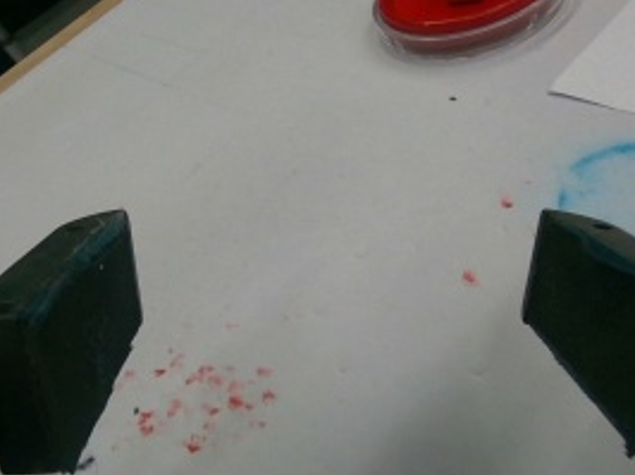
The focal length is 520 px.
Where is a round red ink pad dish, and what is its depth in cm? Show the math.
Location: (430, 27)
Edges: (375, 21), (547, 21)
Span in the image = 547 - 375 = 172 px
True span ~ 6.9 cm
Distance = focal length * true span / span in the image = 520 * 6.9 / 172 = 20.9 cm
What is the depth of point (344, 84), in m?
0.227
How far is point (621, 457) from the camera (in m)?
0.111
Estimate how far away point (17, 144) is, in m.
0.304
